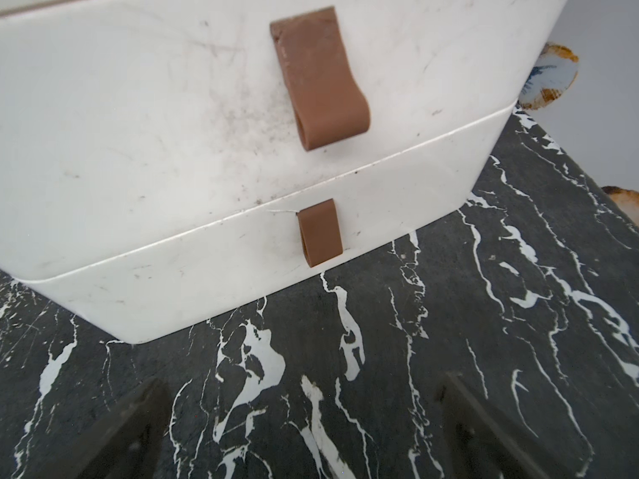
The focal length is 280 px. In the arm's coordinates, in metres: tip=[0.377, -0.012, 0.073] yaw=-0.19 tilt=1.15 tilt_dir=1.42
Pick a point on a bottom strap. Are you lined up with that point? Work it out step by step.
Bottom strap: at (320, 232)
Spot straight below the gripper: (325, 422)
Gap right in the image ≈ 0.001 m
Gap up in the image ≈ 0.075 m
Image right, in the arm's axes = (cos(yaw), sin(yaw)) = (cos(-0.19), sin(-0.19)) = (0.982, -0.189)
Image up, in the arm's axes = (-sin(yaw), cos(yaw)) = (0.189, 0.982)
Move = gap right · image right + gap up · image up = 0.001 · (0.982, -0.189) + 0.075 · (0.189, 0.982) = (0.015, 0.073) m
New position = tip + move = (0.377, -0.012) + (0.015, 0.073) = (0.392, 0.061) m
Length of the move = √(0.015² + 0.073²) = 0.075 m
Lined up (within 0.02 m)? 0.075 ≥ 0.02, so no
